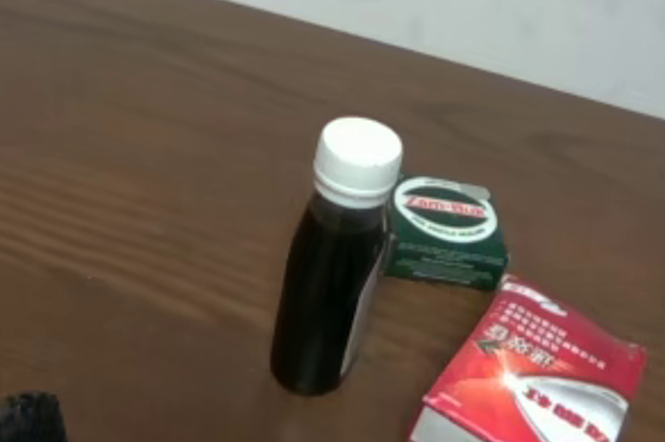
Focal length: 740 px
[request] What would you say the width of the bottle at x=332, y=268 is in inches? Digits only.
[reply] 1.3
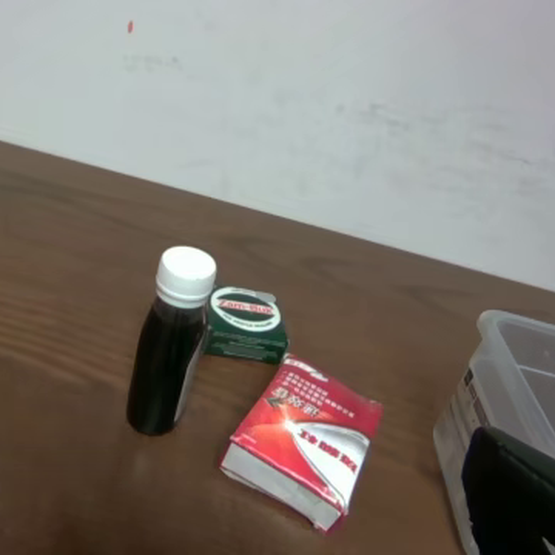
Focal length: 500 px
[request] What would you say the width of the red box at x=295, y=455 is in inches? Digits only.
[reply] 2.6
